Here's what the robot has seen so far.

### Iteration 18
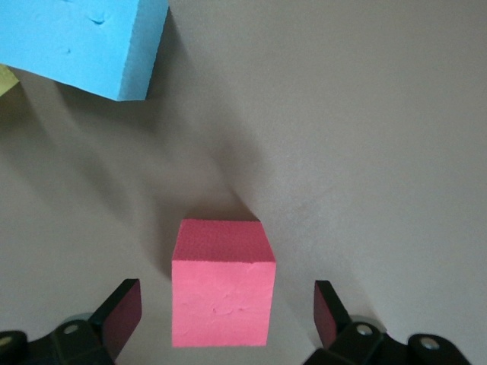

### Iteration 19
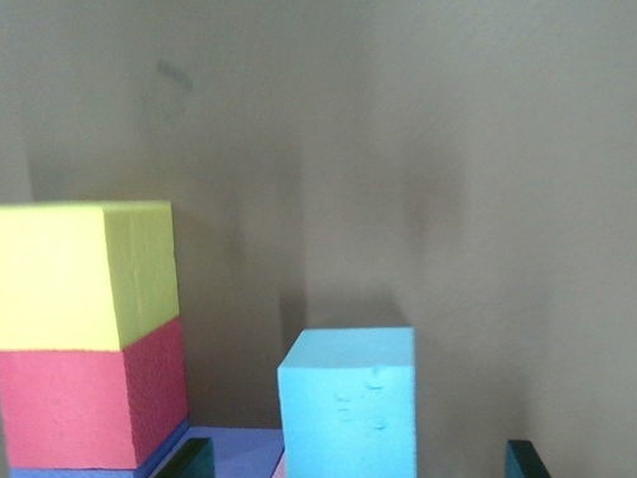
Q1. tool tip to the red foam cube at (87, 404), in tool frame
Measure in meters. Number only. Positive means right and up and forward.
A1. (-0.124, 0.003, 0.053)

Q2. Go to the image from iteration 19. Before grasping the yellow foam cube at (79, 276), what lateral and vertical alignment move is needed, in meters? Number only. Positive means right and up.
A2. (-0.121, 0.060)

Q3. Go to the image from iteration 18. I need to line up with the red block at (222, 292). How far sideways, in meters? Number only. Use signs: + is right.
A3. -0.002

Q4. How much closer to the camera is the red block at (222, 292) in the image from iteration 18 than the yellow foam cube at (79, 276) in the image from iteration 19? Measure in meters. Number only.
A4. 0.051

